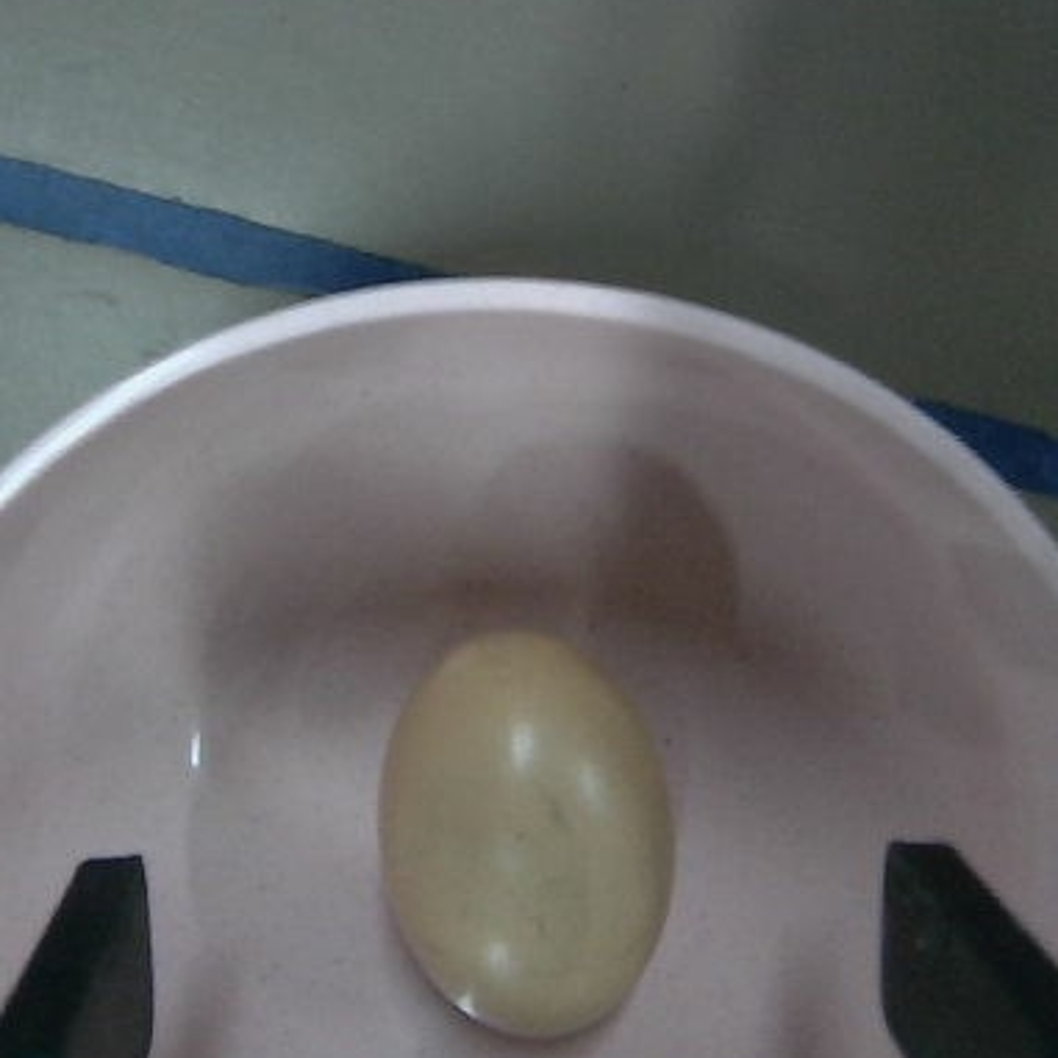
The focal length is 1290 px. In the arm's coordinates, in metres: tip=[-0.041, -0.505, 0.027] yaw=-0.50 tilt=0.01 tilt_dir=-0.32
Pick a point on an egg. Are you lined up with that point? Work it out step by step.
Egg: pixel (526, 834)
Spot straight below the gripper: (498, 843)
Error right in the picture ≈ 0.004 m
Error up in the picture ≈ 0.002 m
Picture right, in the arm's axes = (cos(yaw), sin(yaw)) = (cos(-0.50), sin(-0.50)) = (0.878, -0.479)
Picture up, in the arm's axes = (-sin(yaw), cos(yaw)) = (0.479, 0.878)
Move = error right × picture right + error up × picture up = 0.004 × (0.878, -0.479) + 0.002 × (0.479, 0.878) = (0.004, 0.000) m
Target = tip + move = (-0.041, -0.505) + (0.004, 0.000) = (-0.037, -0.505) m
Length of the move = √(0.004² + 0.000²) = 0.004 m
Lined up (within 0.02 m)? 0.004 < 0.02, so yes
